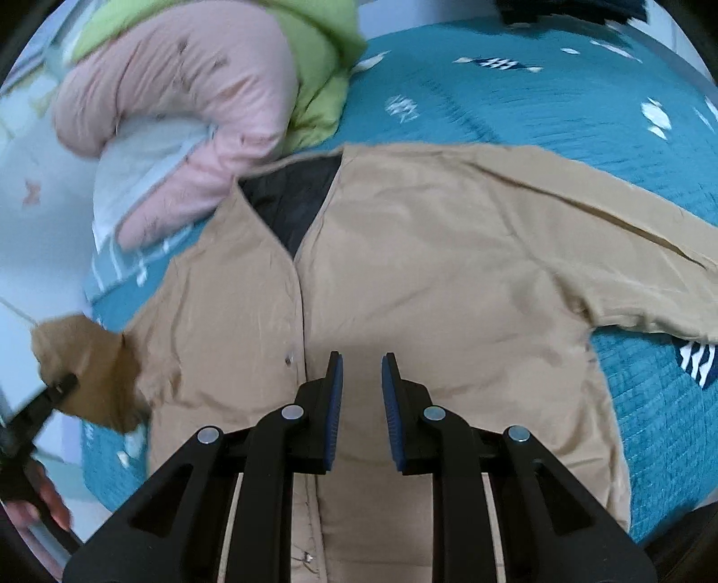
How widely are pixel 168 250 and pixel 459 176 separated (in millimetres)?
515

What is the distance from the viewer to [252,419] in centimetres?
21.5

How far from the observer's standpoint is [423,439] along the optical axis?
0.066 m

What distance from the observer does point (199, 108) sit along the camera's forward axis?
0.289 metres

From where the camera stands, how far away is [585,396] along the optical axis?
130 millimetres

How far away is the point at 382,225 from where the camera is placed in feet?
0.843

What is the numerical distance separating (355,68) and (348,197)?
1.601 feet

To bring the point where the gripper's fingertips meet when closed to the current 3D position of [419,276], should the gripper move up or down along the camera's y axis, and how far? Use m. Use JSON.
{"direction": "up", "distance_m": 0.050}

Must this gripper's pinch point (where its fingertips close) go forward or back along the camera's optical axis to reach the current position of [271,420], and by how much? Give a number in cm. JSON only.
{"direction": "back", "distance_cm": 5.8}

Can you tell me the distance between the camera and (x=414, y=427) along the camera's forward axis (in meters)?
0.071

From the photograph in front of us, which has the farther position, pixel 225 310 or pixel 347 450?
pixel 225 310

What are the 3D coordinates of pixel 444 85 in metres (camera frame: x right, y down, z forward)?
(0.148, -0.357, 0.361)

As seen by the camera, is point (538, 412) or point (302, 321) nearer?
point (538, 412)

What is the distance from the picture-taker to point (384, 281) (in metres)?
0.231

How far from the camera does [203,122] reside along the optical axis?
12.81 inches

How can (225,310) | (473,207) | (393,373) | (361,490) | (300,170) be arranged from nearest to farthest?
(393,373)
(361,490)
(473,207)
(225,310)
(300,170)

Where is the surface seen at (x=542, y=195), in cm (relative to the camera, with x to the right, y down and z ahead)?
(16.9, -9.0, 20.1)

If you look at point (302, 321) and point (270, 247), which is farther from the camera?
point (270, 247)

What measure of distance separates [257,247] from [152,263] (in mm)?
350

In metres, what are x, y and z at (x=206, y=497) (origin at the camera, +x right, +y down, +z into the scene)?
(-0.036, 0.048, 0.044)

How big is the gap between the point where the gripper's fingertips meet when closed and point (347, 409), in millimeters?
81

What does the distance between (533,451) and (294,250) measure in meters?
0.273

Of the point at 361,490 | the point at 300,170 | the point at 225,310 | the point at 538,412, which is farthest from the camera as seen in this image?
the point at 300,170

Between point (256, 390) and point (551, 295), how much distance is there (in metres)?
0.251

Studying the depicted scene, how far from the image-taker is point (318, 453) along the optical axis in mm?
64

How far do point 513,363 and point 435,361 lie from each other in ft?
0.176

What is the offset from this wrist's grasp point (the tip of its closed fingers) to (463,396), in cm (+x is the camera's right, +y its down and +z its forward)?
(6.7, 3.0, 3.2)
